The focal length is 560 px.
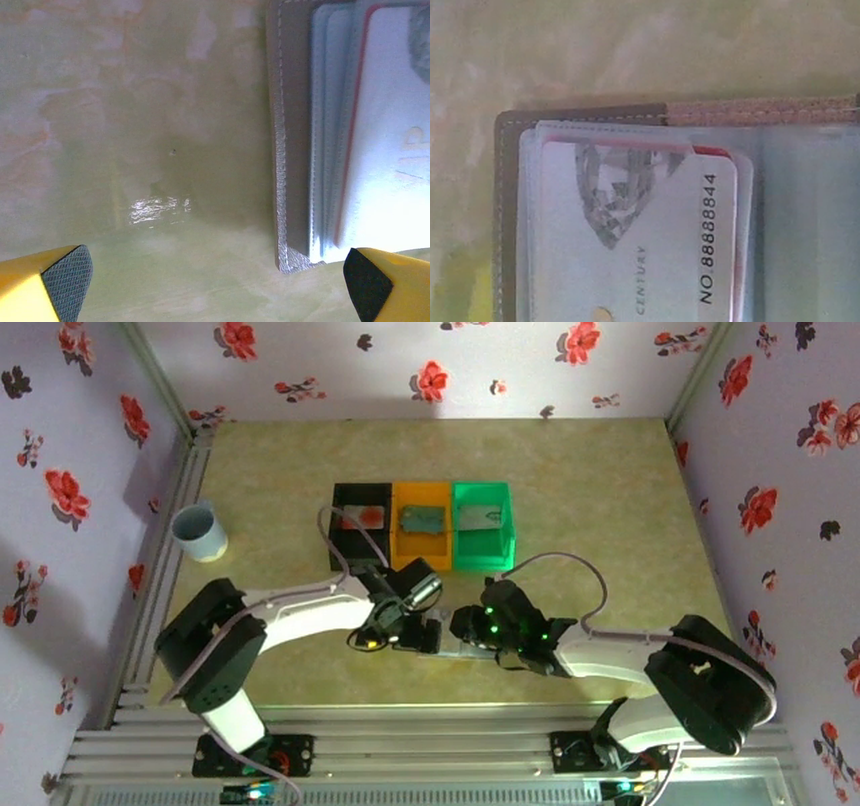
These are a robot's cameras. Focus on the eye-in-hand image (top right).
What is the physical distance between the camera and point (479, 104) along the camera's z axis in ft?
0.572

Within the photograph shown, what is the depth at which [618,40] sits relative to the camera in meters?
0.136

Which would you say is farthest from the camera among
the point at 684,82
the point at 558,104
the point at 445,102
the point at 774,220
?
the point at 445,102

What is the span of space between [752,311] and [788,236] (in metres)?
0.016

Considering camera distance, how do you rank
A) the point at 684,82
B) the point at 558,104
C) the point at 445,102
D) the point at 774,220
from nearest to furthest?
the point at 774,220 → the point at 684,82 → the point at 558,104 → the point at 445,102

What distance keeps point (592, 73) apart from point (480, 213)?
6.4 cm

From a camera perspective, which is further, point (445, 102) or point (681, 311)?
point (445, 102)

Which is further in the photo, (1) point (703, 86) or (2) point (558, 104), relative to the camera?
(2) point (558, 104)

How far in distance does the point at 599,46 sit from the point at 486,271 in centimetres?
8.1

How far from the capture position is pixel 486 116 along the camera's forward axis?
0.564 feet

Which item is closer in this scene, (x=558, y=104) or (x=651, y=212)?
(x=651, y=212)

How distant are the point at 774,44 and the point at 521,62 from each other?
8.0 centimetres

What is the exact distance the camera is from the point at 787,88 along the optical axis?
10.9 centimetres

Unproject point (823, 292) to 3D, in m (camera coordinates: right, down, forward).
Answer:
(0.031, 0.023, 0.097)

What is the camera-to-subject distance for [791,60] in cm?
10.8

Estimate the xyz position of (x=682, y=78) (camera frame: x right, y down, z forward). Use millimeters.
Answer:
(8, -19, 124)

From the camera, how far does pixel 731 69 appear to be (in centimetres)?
11.6

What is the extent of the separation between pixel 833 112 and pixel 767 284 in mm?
34

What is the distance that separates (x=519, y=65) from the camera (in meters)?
0.161

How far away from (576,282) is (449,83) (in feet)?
0.300

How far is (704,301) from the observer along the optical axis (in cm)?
11.0

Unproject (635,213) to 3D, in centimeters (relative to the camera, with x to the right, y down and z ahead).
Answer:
(-0.2, 1.1, 11.9)

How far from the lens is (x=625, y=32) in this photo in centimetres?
13.5
